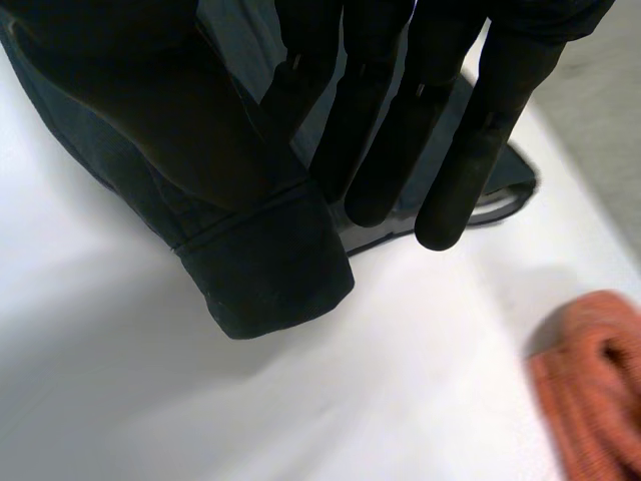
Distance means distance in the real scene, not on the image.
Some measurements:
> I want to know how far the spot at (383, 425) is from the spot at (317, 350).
about 5.7 cm
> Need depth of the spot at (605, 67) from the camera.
about 55.1 cm
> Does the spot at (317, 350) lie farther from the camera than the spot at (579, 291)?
no
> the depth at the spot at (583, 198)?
about 56.7 cm
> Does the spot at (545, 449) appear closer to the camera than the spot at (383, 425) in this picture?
no
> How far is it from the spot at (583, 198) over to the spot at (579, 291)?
about 20.9 cm
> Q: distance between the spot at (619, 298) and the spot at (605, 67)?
about 36.6 cm
